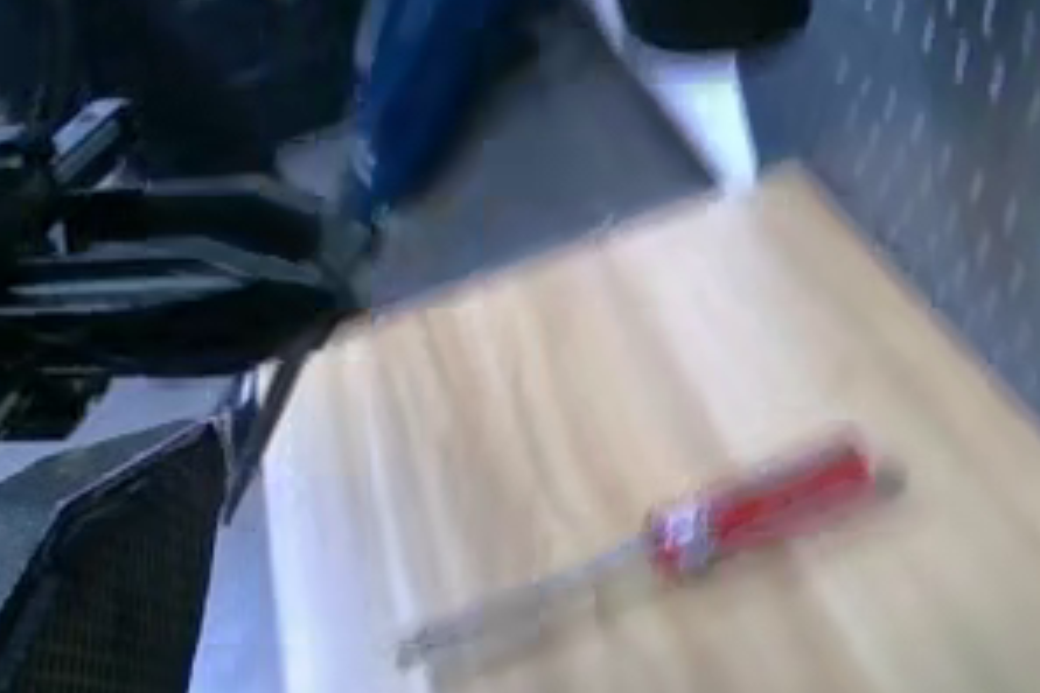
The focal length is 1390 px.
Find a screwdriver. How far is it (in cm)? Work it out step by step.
Position in the image: (761, 505)
Edges: (398, 651), (874, 464)
Size in pixels = sqrt((874 - 398)**2 + (651 - 464)**2) = 511 px
Actual size ~ 18.3 cm
Depth = focal length * actual size / size in pixels = 1390 * 18.3 / 511 = 49.8 cm
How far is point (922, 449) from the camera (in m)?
0.498
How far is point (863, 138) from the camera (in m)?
0.570
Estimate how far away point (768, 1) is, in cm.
42.5
